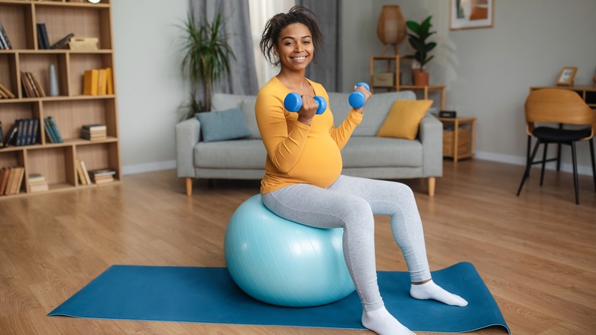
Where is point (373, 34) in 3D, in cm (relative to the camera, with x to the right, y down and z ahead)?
(89, -158, 696)

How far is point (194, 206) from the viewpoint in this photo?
4.13 m

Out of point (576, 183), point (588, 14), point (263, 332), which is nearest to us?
point (263, 332)

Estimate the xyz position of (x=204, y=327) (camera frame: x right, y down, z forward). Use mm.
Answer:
(-354, 606, 2223)

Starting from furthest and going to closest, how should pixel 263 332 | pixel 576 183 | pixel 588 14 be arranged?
pixel 588 14, pixel 576 183, pixel 263 332

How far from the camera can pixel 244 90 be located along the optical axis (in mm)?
6008

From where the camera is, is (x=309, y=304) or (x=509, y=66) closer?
(x=309, y=304)

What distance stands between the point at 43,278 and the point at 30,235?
0.83 meters

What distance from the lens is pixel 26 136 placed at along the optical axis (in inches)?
180

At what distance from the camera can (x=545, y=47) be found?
17.2 feet

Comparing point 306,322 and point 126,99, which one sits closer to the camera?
point 306,322

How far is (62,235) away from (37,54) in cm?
196

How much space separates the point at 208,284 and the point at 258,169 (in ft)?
6.05

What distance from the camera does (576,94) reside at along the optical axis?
406 centimetres

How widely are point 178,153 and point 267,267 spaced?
7.76 feet

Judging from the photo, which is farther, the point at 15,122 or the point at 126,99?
the point at 126,99

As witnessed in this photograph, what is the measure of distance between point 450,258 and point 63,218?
2.49 m

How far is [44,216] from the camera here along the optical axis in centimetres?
394

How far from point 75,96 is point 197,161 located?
1182mm

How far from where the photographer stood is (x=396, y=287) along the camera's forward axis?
8.36ft

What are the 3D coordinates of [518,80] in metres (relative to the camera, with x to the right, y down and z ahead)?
(2.07, -0.81, 5.51)

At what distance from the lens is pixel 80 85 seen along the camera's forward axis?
16.4 ft

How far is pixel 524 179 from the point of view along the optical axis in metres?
4.28
